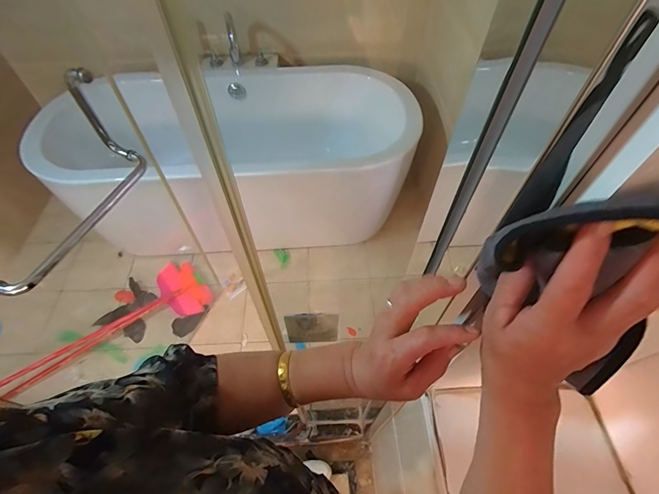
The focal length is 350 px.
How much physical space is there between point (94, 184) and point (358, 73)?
3.907 ft

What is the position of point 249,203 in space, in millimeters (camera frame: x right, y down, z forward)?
(-346, -190, 1524)

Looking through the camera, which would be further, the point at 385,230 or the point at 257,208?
the point at 385,230

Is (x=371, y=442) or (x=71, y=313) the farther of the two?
(x=71, y=313)

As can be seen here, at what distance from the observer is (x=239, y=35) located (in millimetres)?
1516

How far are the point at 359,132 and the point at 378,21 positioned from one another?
49.0cm

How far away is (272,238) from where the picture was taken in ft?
5.609

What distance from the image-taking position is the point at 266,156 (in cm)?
188.8

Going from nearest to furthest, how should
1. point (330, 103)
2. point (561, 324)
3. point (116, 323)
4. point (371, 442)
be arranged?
point (561, 324)
point (371, 442)
point (116, 323)
point (330, 103)

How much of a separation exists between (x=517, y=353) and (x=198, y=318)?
1.572 m

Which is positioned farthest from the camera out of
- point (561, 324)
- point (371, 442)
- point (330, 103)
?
point (330, 103)

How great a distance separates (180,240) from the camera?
6.190ft

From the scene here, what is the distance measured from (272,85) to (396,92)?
0.584 metres

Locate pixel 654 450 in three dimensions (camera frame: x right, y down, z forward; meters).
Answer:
(0.437, 0.273, 0.473)

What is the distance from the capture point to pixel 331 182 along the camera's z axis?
5.203 feet

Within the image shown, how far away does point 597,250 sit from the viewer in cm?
20.0

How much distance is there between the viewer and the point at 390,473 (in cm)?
123.6

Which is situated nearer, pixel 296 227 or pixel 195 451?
pixel 195 451

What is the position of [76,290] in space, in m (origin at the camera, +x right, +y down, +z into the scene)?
(-1.237, 0.212, 1.724)

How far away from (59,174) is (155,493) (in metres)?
1.508

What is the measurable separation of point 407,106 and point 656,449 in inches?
58.06

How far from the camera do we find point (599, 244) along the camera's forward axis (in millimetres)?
199

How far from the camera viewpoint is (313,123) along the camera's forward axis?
1.803m
